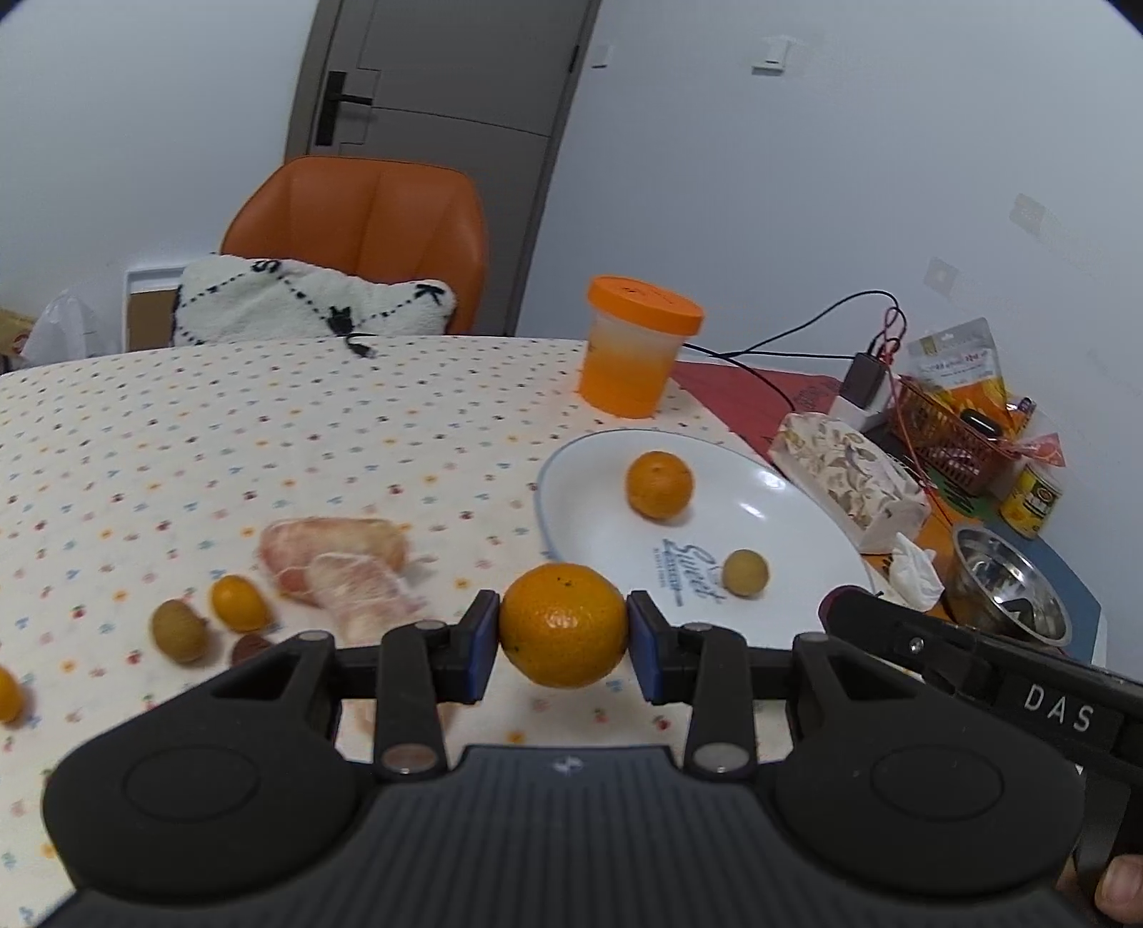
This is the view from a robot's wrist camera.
Input: Of left or right, which half of the picture lacks the part of the white plate seen at column 744, row 504?
Output: left
Input: Does moving the olive-green fruit seen at column 744, row 572 to the image centre require increasing its x-coordinate?
Output: no
